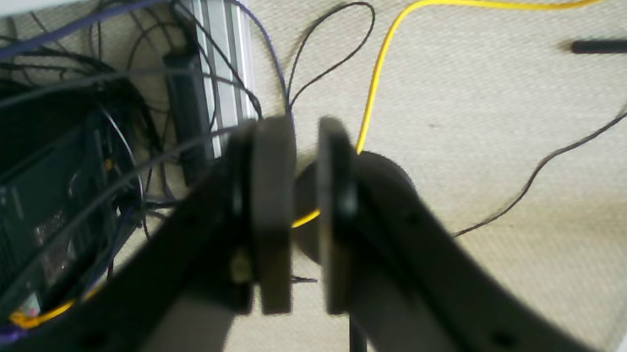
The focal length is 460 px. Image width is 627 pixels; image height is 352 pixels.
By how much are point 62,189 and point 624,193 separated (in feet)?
2.60

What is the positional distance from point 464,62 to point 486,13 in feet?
0.22

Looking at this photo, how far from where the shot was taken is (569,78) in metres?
0.64

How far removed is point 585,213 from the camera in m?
0.74

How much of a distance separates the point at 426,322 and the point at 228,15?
0.58 m

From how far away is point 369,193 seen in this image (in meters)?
0.09

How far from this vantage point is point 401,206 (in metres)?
0.09

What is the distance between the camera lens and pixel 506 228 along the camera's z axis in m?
0.75

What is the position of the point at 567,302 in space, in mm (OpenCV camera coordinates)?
(442, 221, 817)

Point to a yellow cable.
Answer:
(438,1)

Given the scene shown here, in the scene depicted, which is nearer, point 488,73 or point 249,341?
point 488,73

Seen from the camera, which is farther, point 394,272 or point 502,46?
point 502,46

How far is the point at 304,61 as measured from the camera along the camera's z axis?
647 mm

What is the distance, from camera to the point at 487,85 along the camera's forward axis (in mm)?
651

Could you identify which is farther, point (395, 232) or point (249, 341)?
point (249, 341)

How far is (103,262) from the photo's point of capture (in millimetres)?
628

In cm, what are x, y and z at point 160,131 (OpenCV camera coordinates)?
(-23.6, -6.9, 70.7)

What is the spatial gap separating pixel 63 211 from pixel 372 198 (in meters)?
0.56
